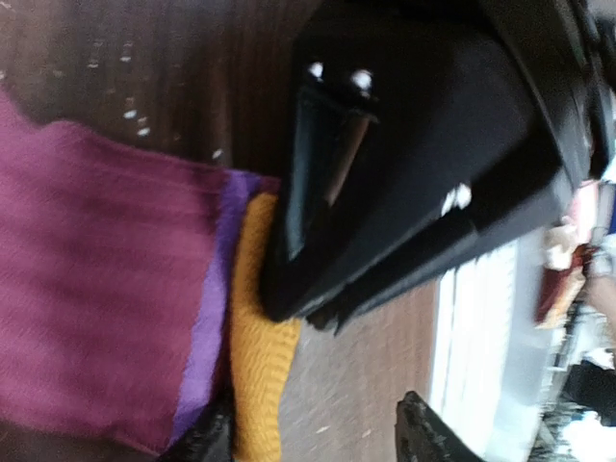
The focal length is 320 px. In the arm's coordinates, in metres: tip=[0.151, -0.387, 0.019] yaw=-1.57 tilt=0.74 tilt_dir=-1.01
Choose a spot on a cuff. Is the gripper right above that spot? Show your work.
Cuff: at (255, 327)
Going straight down, the gripper lands at: (286, 385)
Gap right in the image ≈ -0.017 m
Gap up in the image ≈ 0.029 m
Image right, in the arm's axes = (cos(yaw), sin(yaw)) = (cos(-1.57), sin(-1.57)) = (0.001, -1.000)
Image up, in the arm's axes = (-sin(yaw), cos(yaw)) = (1.000, 0.001)
Move = gap right * image right + gap up * image up = -0.017 * (0.001, -1.000) + 0.029 * (1.000, 0.001) = (0.029, 0.017) m
New position = tip + move = (0.151, -0.387) + (0.029, 0.017) = (0.180, -0.370) m
Length of the move = sqrt(0.029^2 + 0.017^2) = 0.034 m
Lined up (within 0.02 m)? 0.034 >= 0.02, so no
